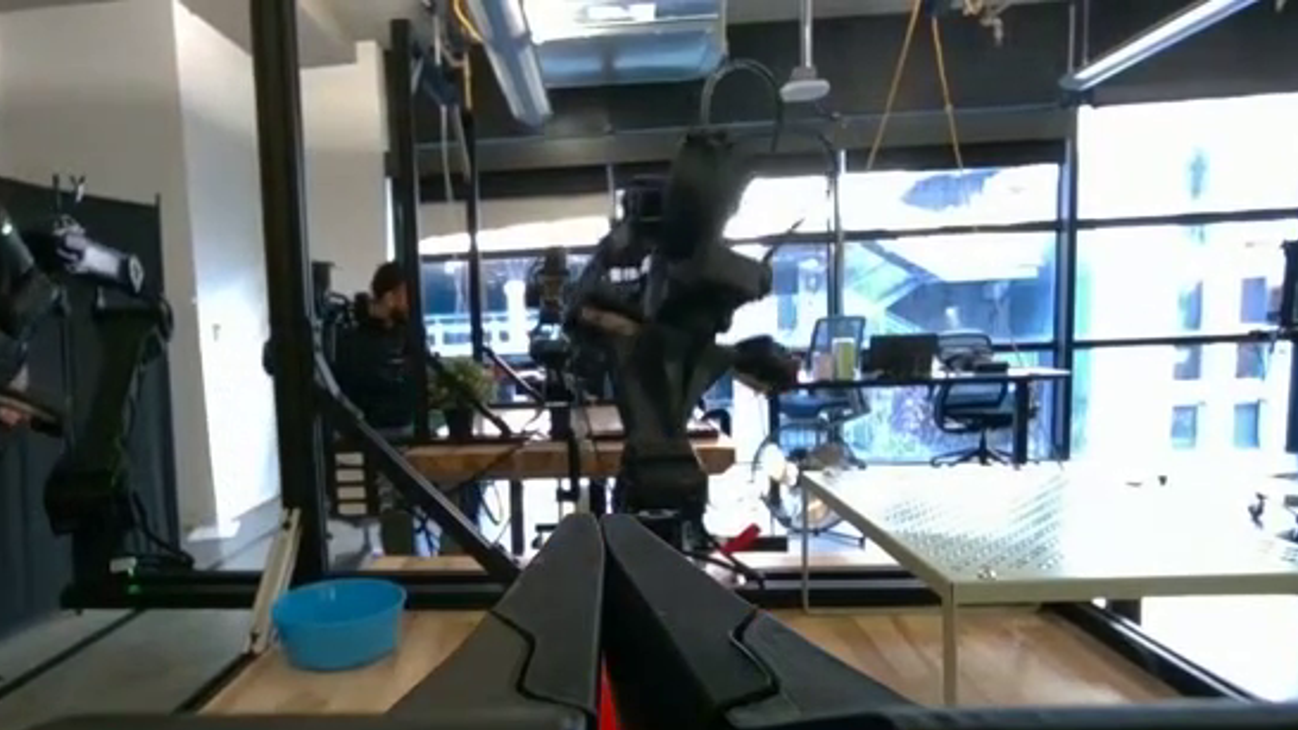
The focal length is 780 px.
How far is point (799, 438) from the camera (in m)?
4.021
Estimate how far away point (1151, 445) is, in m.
4.223
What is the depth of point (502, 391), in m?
2.299
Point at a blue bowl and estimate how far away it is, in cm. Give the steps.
Pixel: (341, 633)
Edges: (274, 625), (400, 625)
Apparent span = 400 - 274 = 126 px
Actual span ≈ 10.5 cm
Distance from the camera = focal length * actual span / apparent span = 780 * 10.5 / 126 = 65.0 cm
